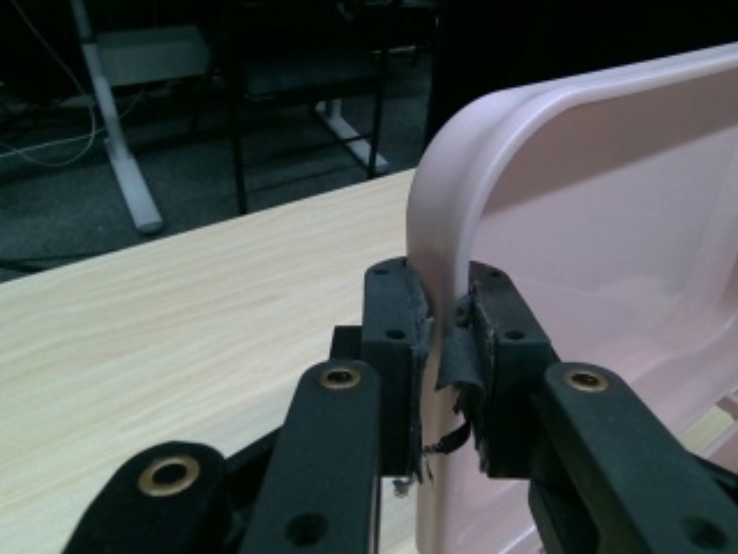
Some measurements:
**So is the spot at pixel 681,324 further from the camera than 60 centimetres, would you say?
(1) No (2) Yes**
1

**What's the distance to the spot at pixel 40,358 from the camera position?
(1) 37 centimetres (2) 80 centimetres (3) 8 centimetres (4) 17 centimetres**
1

**Does the camera see the spot at pixel 139,123 at a greater distance than the spot at pixel 65,211?
(1) No (2) Yes**
2

